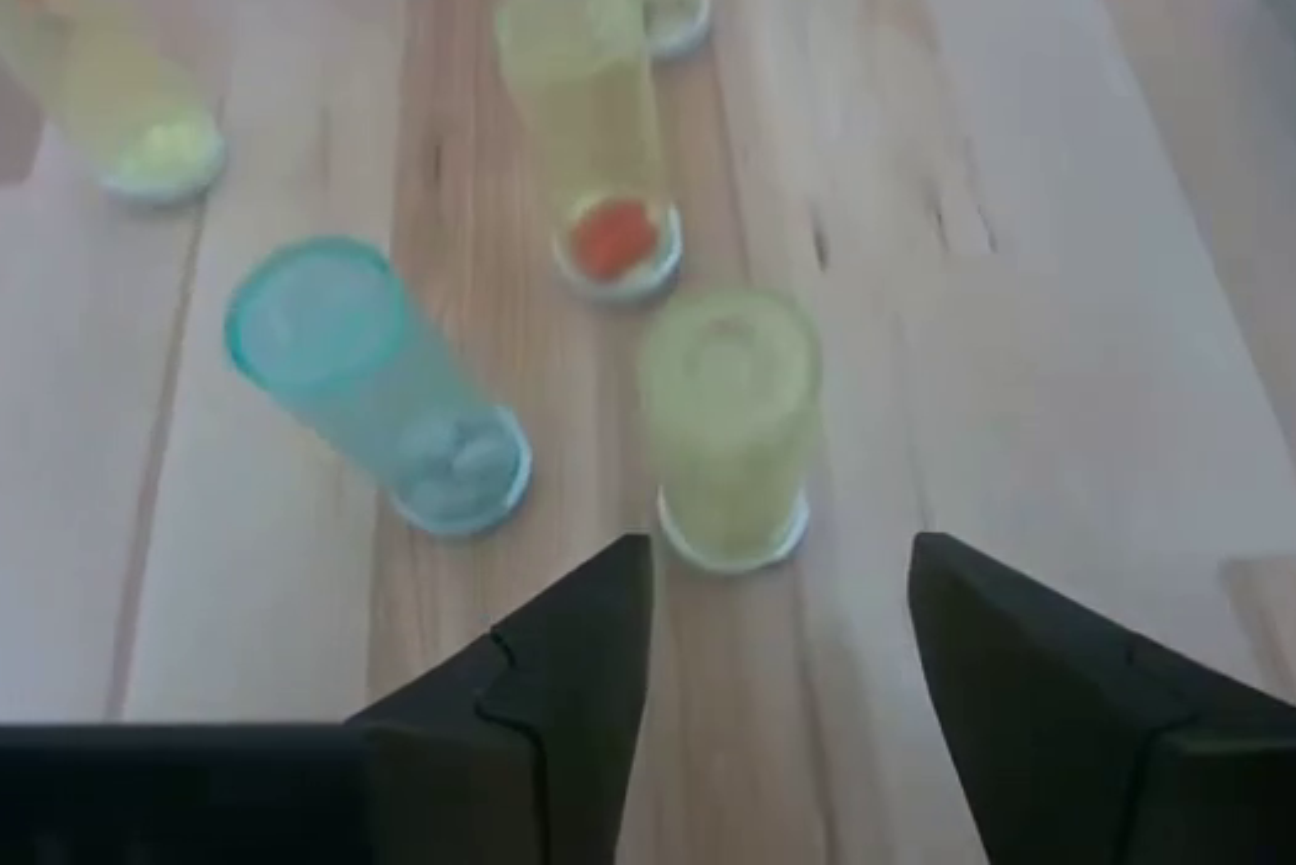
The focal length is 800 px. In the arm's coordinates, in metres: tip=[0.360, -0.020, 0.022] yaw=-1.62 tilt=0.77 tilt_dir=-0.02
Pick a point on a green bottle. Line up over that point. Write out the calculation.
Green bottle: at (378, 388)
Going straight down, the gripper lands at: (770, 612)
Gap right in the picture ≈ -0.052 m
Gap up in the picture ≈ 0.018 m
Picture right, in the arm's axes = (cos(yaw), sin(yaw)) = (cos(-1.62), sin(-1.62)) = (-0.049, -0.999)
Picture up, in the arm's axes = (-sin(yaw), cos(yaw)) = (0.999, -0.049)
Move = gap right × picture right + gap up × picture up = -0.052 × (-0.049, -0.999) + 0.018 × (0.999, -0.049) = (0.021, 0.051) m
Goal = tip + move = (0.360, -0.020) + (0.021, 0.051) = (0.381, 0.031) m
Distance to move = √(0.021² + 0.051²) = 0.055 m
Lined up before the move (within 0.02 m)? 0.055 ≥ 0.02, so no
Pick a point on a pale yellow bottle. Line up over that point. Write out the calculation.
Pale yellow bottle: at (730, 427)
Going straight down, the gripper lands at: (770, 612)
Gap right in the picture ≈ -0.008 m
Gap up in the picture ≈ 0.012 m
Picture right, in the arm's axes = (cos(yaw), sin(yaw)) = (cos(-1.62), sin(-1.62)) = (-0.049, -0.999)
Picture up, in the arm's axes = (-sin(yaw), cos(yaw)) = (0.999, -0.049)
Move = gap right × picture right + gap up × picture up = -0.008 × (-0.049, -0.999) + 0.012 × (0.999, -0.049) = (0.012, 0.007) m
Goal = tip + move = (0.360, -0.020) + (0.012, 0.007) = (0.372, -0.013) m
Distance to move = √(0.012² + 0.007²) = 0.014 m
Lined up before the move (within 0.02 m)? 0.014 < 0.02, so yes
